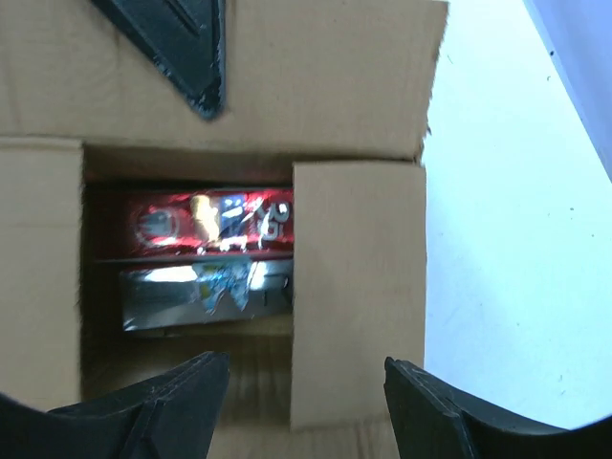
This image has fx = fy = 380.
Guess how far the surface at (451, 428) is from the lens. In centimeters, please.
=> 8.0 cm
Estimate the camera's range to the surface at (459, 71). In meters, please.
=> 0.351 m
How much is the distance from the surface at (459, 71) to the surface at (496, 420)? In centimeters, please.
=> 35.1 cm
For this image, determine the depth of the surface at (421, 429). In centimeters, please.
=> 9.7 cm
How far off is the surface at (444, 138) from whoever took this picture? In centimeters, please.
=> 36.0 cm
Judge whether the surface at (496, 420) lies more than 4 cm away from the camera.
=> yes
